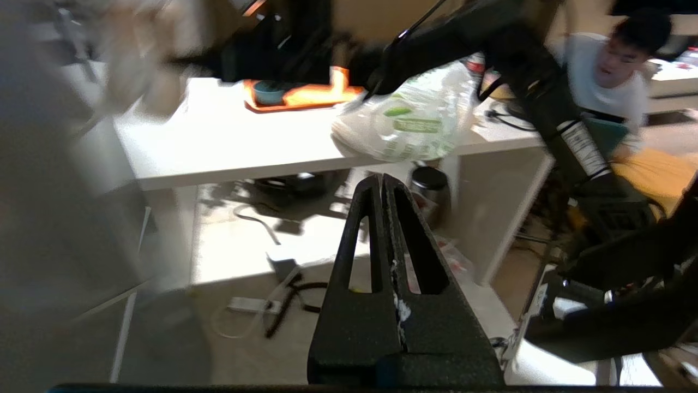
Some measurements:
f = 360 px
Along the viewing direction, how far away is the point at (151, 225)? Answer in a sentence. -> The camera sees the point at (151, 225) at a depth of 0.84 metres.
Along the viewing direction, how far away is the point at (458, 75)? Answer in a sentence. -> The camera sees the point at (458, 75) at a depth of 1.06 metres.
Along the viewing direction, how far away is the point at (425, 201)? Answer in a sentence. -> The camera sees the point at (425, 201) at a depth of 1.71 metres.
Along the viewing direction, how far away is the point at (439, 232)? Answer in a sentence. -> The camera sees the point at (439, 232) at a depth of 1.90 metres.
